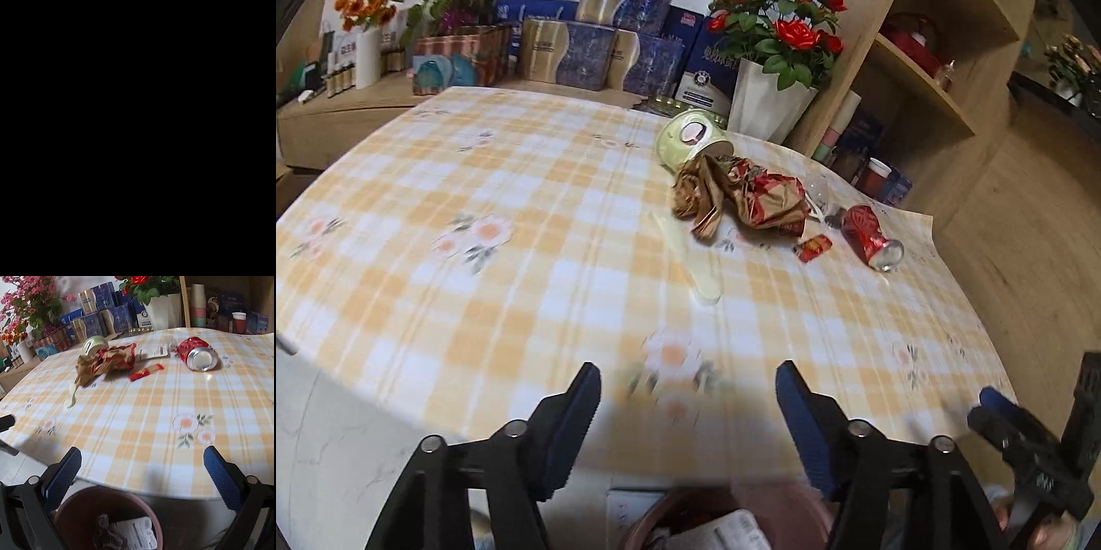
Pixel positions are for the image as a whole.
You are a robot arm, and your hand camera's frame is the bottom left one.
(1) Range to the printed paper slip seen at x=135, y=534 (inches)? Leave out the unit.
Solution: 13.3
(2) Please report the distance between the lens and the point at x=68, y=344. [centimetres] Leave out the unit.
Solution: 86.3
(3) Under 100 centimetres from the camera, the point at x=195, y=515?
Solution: Yes.
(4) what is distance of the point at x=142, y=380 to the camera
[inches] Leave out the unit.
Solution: 12.7
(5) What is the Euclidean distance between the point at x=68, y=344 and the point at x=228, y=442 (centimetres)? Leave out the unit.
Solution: 101.9
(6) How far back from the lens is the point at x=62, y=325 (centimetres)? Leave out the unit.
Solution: 88.3
